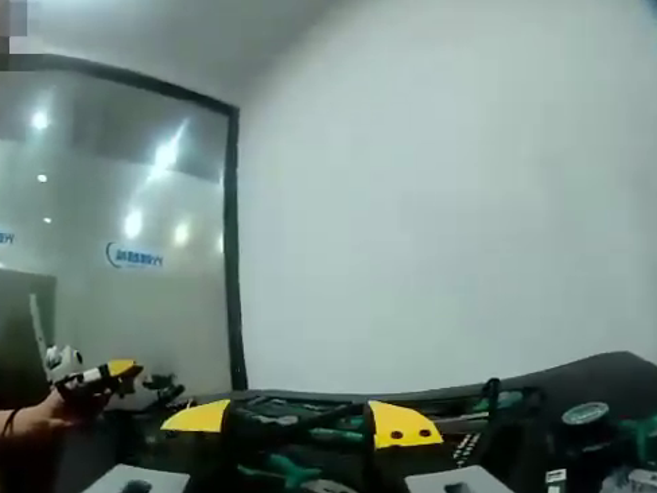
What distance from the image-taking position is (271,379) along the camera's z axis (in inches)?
37.42

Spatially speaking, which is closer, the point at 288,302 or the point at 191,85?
the point at 288,302

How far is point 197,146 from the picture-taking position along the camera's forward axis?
4.322ft

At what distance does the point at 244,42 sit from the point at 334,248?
131.5cm

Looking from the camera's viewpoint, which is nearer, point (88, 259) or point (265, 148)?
point (88, 259)

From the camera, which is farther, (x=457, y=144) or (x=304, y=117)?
(x=304, y=117)

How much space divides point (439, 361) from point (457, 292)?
15.9 cm

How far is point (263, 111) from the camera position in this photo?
1342mm

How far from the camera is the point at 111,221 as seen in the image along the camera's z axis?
0.89 meters

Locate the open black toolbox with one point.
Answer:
(279, 416)

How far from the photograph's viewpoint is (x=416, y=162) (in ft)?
2.32

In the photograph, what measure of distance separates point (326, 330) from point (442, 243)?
1.379 feet

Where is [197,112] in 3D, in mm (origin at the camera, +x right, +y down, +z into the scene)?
(-727, -792, 1386)

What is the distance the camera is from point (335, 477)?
0.520 ft

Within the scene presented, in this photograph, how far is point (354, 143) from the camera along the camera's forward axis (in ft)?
2.86

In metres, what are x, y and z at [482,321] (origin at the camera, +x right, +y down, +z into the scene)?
(0.331, 0.149, 0.528)

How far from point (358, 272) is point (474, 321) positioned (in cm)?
34.4

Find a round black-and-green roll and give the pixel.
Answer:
(584, 414)

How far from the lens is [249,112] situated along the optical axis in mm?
1442
